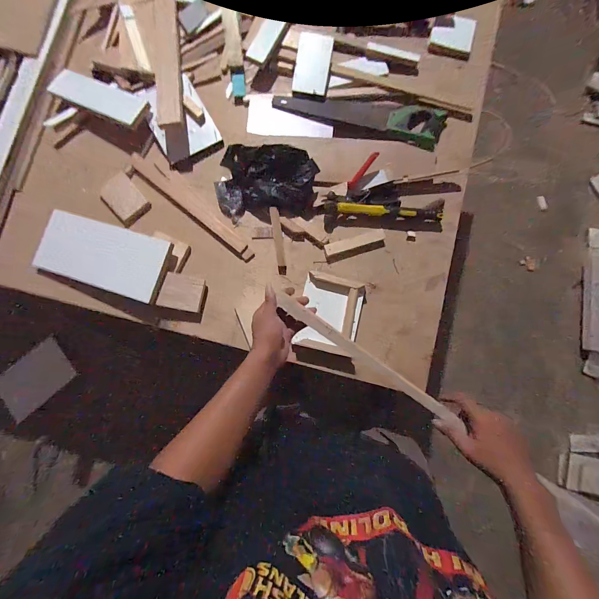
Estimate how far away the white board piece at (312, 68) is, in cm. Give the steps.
Endpoints: (317, 32), (308, 96)
Real span ~ 16.4 cm
Span in pixels = sqrt((317 - 308)**2 + (96 - 32)**2) = 65 px
Focal length ~ 300 px
Distance from the camera = focal length * real span / span in pixels = 300 * 16.4 / 65 = 75.7 cm
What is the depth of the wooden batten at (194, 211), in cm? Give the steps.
Endpoints: (131, 154), (254, 254)
Real span ~ 39.7 cm
Span in pixels = sqrt((254 - 131)**2 + (254 - 154)**2) = 159 px
Distance from the camera = focal length * real span / span in pixels = 300 * 39.7 / 159 = 74.9 cm
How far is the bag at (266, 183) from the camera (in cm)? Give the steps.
Endpoints: (214, 183), (313, 183)
Real span ~ 24.2 cm
Span in pixels = 313 - 214 = 99 px
Distance from the camera = focal length * real span / span in pixels = 300 * 24.2 / 99 = 73.3 cm
